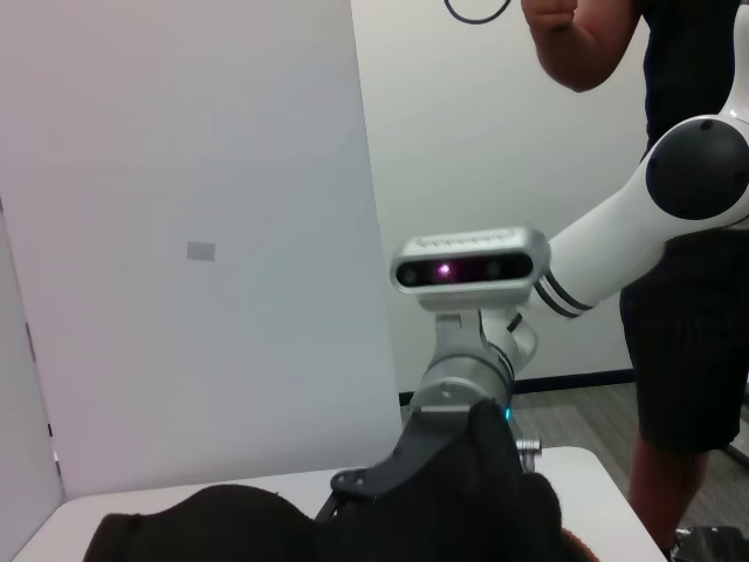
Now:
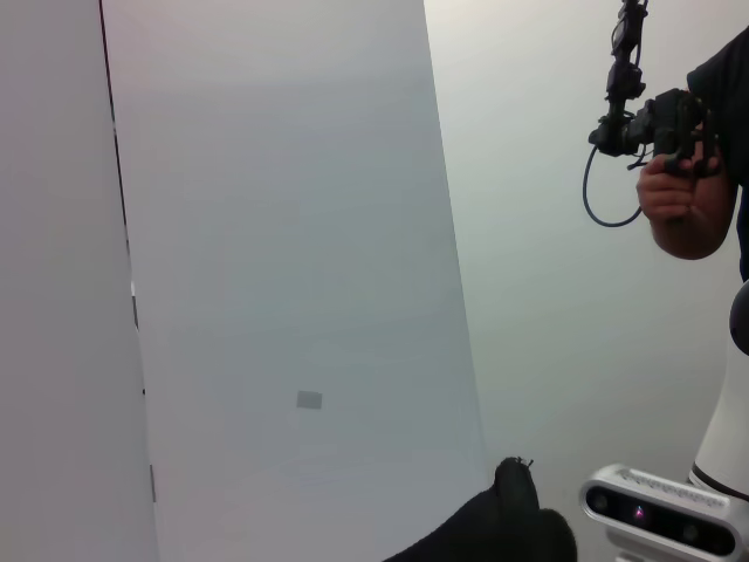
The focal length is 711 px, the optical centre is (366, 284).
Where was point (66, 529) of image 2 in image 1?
out of view
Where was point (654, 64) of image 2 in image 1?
out of view
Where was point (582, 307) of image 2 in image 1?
[484, 139]
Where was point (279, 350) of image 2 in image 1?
[163, 197]
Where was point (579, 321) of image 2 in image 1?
[481, 154]
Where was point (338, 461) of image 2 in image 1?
[235, 314]
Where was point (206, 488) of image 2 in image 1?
[91, 345]
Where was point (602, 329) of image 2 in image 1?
[502, 162]
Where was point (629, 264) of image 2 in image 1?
[532, 94]
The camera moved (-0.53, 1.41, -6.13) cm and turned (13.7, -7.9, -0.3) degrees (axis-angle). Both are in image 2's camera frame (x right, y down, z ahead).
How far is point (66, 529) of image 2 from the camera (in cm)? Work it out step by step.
In image 1: out of view, so can't triangulate
Estimated depth ≈ 68.5 cm
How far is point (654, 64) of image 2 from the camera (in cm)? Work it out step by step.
In image 1: out of view, so can't triangulate
Estimated depth ≈ 216.1 cm
